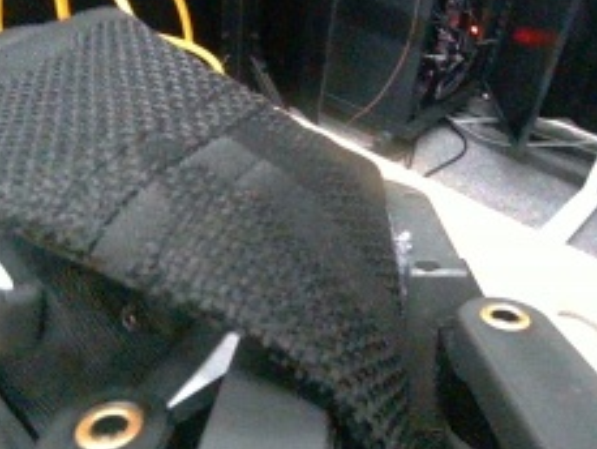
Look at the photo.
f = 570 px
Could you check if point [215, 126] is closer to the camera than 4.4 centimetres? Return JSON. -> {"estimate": false}
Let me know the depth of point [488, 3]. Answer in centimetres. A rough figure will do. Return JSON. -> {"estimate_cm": 196}
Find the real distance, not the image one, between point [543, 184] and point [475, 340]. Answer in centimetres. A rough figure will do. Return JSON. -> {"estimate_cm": 197}
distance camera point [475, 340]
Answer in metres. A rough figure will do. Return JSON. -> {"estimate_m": 0.07}
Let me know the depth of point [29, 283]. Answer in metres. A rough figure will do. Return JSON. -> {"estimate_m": 0.19}
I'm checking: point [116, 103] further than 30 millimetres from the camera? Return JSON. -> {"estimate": true}
